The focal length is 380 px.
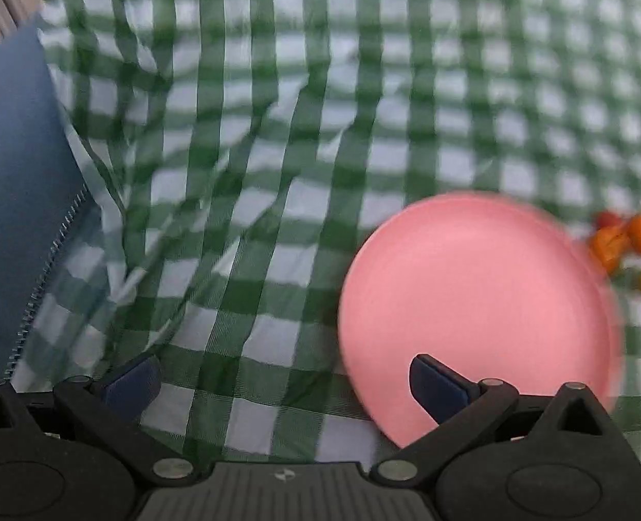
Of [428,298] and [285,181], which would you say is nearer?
[428,298]

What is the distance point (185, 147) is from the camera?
0.329 metres

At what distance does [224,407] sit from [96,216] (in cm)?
19.4

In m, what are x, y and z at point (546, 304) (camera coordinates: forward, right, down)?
(0.234, 0.159, 0.030)

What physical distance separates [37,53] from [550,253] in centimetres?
44.0

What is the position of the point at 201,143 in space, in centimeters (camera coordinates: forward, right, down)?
(33.1, -10.9, -10.9)

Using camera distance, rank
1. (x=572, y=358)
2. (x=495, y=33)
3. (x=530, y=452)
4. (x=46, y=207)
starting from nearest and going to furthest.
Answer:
(x=530, y=452), (x=572, y=358), (x=46, y=207), (x=495, y=33)

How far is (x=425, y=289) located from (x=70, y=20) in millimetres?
380

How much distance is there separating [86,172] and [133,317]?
4.64 inches

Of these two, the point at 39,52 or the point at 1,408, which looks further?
the point at 39,52

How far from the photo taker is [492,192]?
300 millimetres

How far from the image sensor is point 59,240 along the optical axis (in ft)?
0.845

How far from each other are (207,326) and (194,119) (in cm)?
21.6

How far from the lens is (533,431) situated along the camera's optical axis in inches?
2.65

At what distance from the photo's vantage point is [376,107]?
349 mm

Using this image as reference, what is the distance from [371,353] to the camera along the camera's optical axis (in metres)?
0.228

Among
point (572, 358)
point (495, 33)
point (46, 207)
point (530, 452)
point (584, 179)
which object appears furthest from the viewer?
point (495, 33)

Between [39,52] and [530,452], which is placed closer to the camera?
[530,452]

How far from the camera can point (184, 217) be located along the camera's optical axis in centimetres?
28.9

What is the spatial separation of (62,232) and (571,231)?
428mm

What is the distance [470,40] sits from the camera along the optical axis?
0.375 meters

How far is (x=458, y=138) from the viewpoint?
1.077 feet

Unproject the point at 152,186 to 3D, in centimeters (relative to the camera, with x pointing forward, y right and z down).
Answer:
(30.6, -14.6, -6.5)
